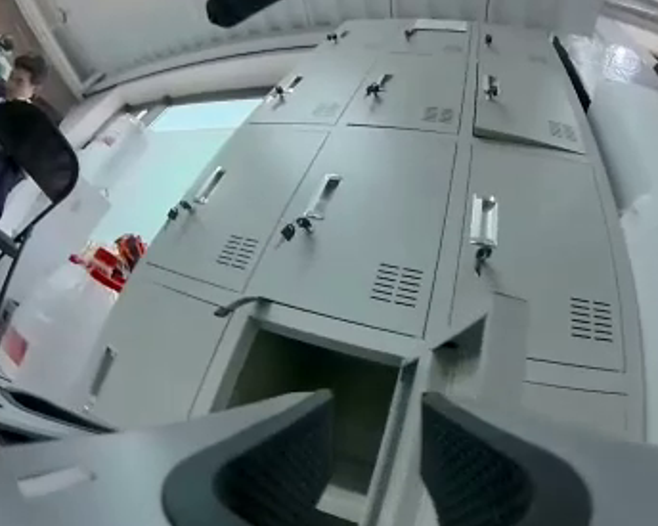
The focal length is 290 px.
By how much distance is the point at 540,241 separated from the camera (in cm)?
37.7

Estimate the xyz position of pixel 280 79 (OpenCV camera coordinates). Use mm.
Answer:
(-478, -1614, 2317)

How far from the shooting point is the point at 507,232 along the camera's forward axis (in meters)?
0.400

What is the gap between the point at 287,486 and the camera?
8.1 centimetres

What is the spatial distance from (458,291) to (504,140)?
369 millimetres

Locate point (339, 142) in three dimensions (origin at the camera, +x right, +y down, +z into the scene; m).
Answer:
(0.018, -0.265, 0.606)

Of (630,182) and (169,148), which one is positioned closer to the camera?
(630,182)

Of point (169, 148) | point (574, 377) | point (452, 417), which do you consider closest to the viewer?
point (452, 417)

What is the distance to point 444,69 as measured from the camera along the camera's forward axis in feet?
2.259

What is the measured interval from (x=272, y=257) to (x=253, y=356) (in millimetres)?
166

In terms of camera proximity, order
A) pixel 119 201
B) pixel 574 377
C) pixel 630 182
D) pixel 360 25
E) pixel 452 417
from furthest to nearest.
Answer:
pixel 119 201 → pixel 360 25 → pixel 630 182 → pixel 574 377 → pixel 452 417

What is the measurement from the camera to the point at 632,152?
14.62 inches

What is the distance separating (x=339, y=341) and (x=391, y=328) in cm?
7.3

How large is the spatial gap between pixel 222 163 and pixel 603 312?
2.659ft

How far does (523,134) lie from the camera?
19.18 inches

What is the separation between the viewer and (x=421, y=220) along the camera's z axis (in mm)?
452

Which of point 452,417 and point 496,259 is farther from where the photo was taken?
point 496,259

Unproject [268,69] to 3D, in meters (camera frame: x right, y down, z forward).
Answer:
(-0.583, -1.689, 2.278)

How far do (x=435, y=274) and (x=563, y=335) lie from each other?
202mm

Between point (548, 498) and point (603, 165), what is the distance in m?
0.680

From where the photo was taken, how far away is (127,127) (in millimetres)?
1411

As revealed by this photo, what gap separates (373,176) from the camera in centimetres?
52.8

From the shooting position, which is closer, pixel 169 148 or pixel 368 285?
pixel 368 285
